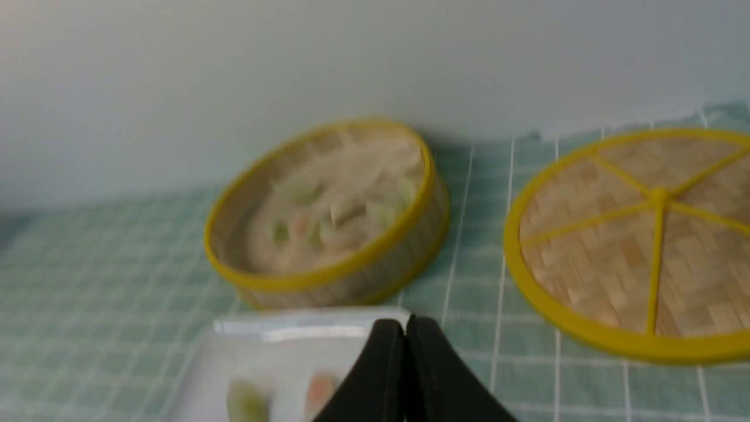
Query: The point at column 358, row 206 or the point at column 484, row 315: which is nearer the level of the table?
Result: The point at column 484, row 315.
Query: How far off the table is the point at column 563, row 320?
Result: 1.5 centimetres.
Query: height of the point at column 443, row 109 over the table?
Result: 4.8 centimetres.
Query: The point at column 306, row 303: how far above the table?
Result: 3.2 centimetres.
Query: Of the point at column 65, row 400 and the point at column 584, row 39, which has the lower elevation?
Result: The point at column 65, row 400.
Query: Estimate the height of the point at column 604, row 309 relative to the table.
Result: 1.9 centimetres.
